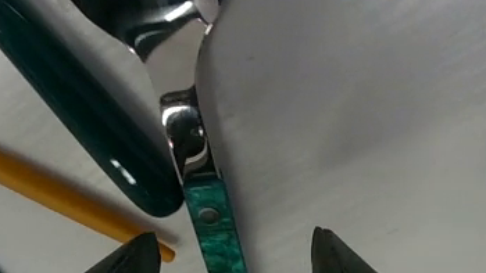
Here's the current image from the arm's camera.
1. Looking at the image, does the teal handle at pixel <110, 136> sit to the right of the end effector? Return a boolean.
False
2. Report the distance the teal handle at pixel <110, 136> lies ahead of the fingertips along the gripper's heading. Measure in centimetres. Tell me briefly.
About 2.6 centimeters, forward only.
